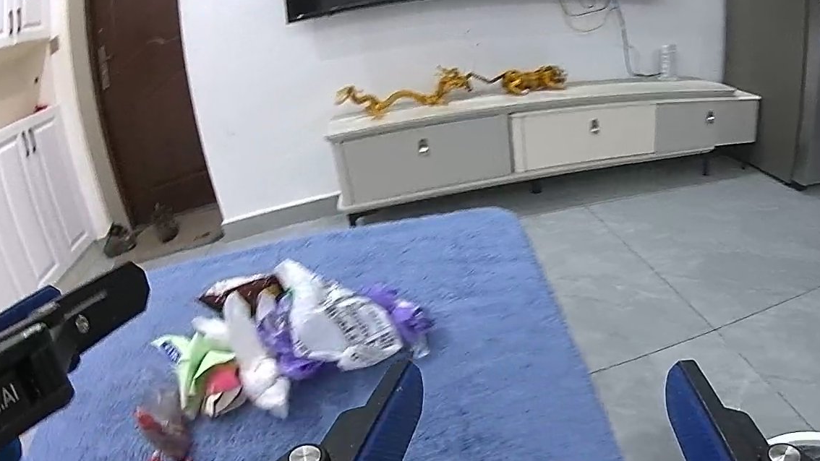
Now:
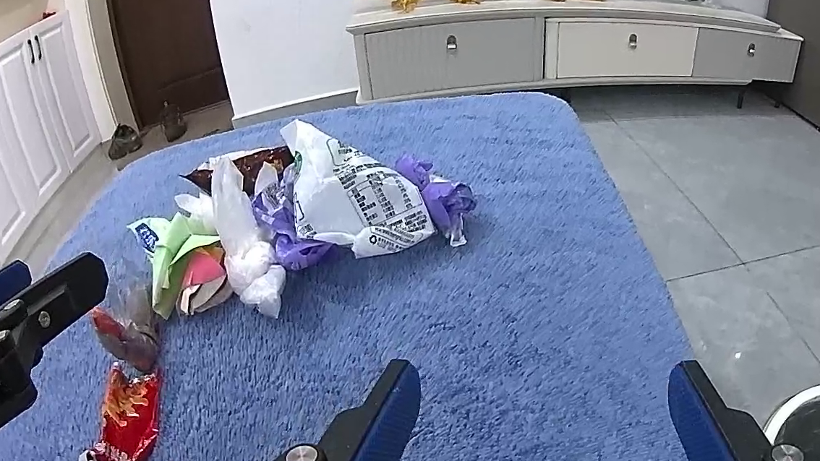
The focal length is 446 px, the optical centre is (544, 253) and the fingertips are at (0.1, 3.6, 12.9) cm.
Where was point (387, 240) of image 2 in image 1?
[366, 356]
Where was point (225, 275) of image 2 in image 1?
[241, 385]
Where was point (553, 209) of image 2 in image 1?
[497, 320]
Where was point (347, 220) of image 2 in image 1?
[333, 341]
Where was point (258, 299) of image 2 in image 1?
[270, 404]
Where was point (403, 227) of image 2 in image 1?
[377, 345]
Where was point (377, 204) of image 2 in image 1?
[356, 327]
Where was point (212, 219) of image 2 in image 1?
[226, 340]
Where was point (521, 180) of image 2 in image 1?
[473, 295]
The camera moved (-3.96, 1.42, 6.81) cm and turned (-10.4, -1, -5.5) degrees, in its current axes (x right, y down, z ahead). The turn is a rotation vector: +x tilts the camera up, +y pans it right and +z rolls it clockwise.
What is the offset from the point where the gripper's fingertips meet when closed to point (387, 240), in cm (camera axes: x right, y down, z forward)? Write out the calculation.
Same point in image 1: (366, 356)
Lens distortion: too large to triangulate
Estimated depth ≈ 23.9 cm
Right of the camera ≈ -8.8 cm
Down from the camera ≈ -0.8 cm
From the fingertips = (right, down, depth) - fingertips = (-8.8, -0.8, 23.9) - (0.1, 3.6, 12.9) = (-8.9, -4.4, 11.0) cm
Between the fingers? no
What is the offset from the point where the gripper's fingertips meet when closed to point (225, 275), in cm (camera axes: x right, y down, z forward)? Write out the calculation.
Same point in image 1: (241, 385)
Lens distortion: too large to triangulate
Estimated depth ≈ 21.8 cm
Right of the camera ≈ -19.2 cm
Down from the camera ≈ 1.3 cm
From the fingertips = (right, down, depth) - fingertips = (-19.2, 1.3, 21.8) - (0.1, 3.6, 12.9) = (-19.3, -2.3, 8.9) cm
Between the fingers? no
